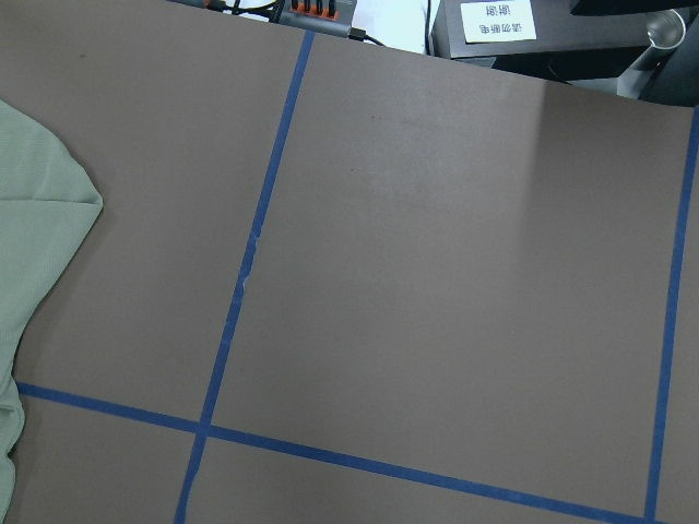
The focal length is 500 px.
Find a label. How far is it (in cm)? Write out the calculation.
Location: (506, 21)
Edges: (463, 23), (534, 19)
Apparent size = sqrt((534 - 463)**2 + (23 - 19)**2) = 71 px
Real size ~ 8.0 cm
Distance = focal length * real size / apparent size = 500 * 8.0 / 71 = 56.3 cm
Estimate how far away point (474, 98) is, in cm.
50.7
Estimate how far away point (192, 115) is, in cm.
49.8
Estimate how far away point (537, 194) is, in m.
0.492
